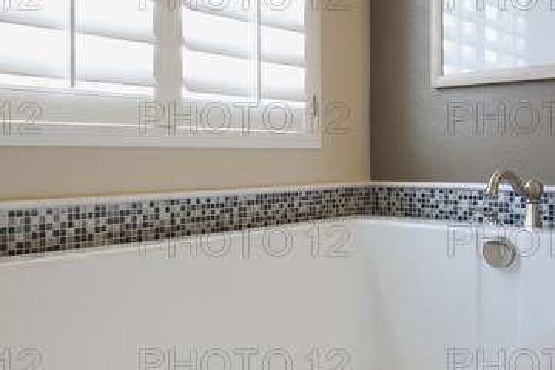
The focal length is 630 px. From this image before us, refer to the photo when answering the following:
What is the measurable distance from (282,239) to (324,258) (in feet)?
0.58

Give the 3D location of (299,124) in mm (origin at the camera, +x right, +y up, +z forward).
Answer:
(74, 200, 2057)

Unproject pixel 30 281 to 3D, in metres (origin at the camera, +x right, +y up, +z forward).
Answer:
(-0.48, -0.19, 1.25)

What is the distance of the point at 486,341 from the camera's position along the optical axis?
1708mm

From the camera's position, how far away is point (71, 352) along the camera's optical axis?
4.19 feet

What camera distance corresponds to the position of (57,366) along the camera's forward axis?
1251 millimetres

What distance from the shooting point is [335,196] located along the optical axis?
217 centimetres

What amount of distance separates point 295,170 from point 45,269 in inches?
37.7

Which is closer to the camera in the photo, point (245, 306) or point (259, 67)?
point (245, 306)

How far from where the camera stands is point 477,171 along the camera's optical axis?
2.02 m

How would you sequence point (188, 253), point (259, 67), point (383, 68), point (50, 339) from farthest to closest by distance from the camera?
1. point (383, 68)
2. point (259, 67)
3. point (188, 253)
4. point (50, 339)

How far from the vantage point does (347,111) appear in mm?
2243

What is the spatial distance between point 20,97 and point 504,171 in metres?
1.25

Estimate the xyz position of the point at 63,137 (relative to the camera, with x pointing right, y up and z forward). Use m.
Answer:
(-0.50, 0.11, 1.49)

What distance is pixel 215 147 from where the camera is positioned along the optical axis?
5.90 ft

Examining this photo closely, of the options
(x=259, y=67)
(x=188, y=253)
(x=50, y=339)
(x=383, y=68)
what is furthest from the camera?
(x=383, y=68)

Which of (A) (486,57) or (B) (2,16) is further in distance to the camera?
(A) (486,57)

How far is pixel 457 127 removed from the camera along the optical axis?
207 centimetres

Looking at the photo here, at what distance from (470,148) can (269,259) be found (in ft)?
2.66

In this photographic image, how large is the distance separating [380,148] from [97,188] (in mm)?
1113

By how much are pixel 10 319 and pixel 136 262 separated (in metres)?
0.29

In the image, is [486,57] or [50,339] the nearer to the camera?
[50,339]

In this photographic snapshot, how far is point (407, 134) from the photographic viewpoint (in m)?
2.21
